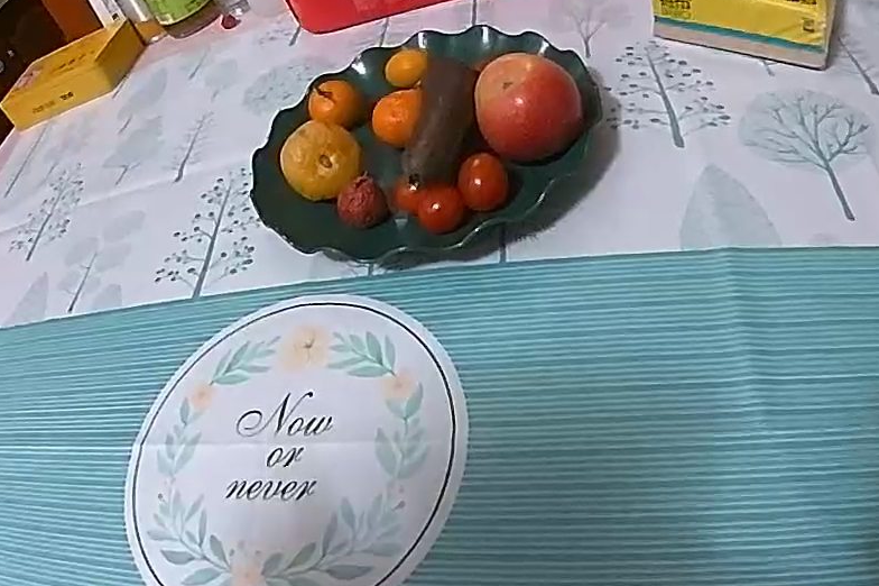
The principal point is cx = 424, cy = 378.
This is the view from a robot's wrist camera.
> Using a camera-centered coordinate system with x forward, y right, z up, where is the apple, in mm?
367, 57, 169
